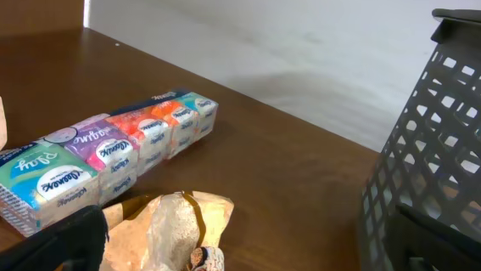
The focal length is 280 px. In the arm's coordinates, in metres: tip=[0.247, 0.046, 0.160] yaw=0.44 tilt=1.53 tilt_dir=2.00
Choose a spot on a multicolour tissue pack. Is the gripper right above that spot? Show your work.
Multicolour tissue pack: at (69, 172)
Going straight down, the gripper lands: below the picture
Gap right in the picture: about -0.120 m
Gap up in the picture: about 0.111 m
Picture right, in the arm's axes = (cos(yaw), sin(yaw)) = (cos(0.44), sin(0.44)) = (0.905, 0.426)
Picture up, in the arm's axes = (-sin(yaw), cos(yaw)) = (-0.426, 0.905)
Move = gap right * picture right + gap up * picture up = -0.120 * (0.905, 0.426) + 0.111 * (-0.426, 0.905) = (-0.156, 0.049) m
Goal = tip + move = (0.247, 0.046) + (-0.156, 0.049) = (0.091, 0.095) m
Length of the move = sqrt((-0.156)^2 + 0.049^2) = 0.164 m
Lined up (within 0.02 m)? 0.164 >= 0.02, so no
